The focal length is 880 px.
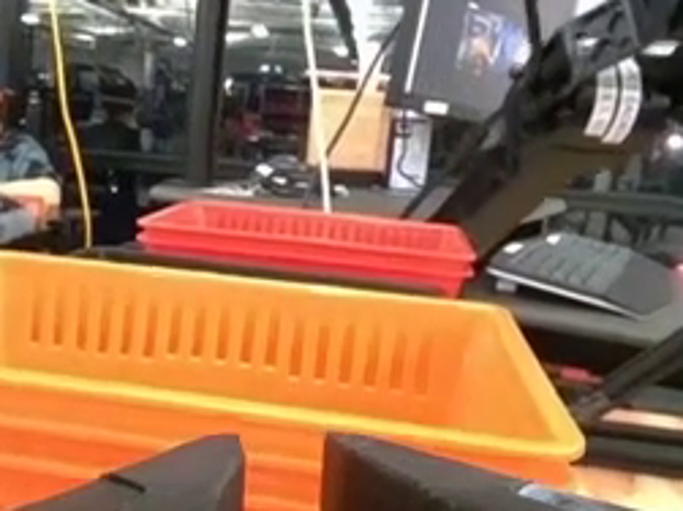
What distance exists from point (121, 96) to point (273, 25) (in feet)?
1.853

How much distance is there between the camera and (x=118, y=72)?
111.62 inches

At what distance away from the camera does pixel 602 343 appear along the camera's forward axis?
4.375ft

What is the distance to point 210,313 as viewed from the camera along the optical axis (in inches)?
10.15

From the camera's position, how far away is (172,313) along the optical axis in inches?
10.19

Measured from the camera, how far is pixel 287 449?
145mm

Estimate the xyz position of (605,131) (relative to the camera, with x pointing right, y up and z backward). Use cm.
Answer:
(14.4, 6.8, -52.7)

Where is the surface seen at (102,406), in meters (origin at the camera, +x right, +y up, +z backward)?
(-0.041, -0.026, -0.146)

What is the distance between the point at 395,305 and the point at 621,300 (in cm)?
119.9

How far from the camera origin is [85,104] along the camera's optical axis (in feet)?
9.341

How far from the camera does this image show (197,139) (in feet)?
4.026

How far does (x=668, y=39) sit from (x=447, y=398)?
29.6 cm

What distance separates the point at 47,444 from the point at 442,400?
128 mm

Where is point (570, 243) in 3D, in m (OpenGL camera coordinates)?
(0.349, 0.016, -1.453)

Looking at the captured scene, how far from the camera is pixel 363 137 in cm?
128.2

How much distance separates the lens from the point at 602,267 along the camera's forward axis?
1409 mm

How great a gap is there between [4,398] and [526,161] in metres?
0.455
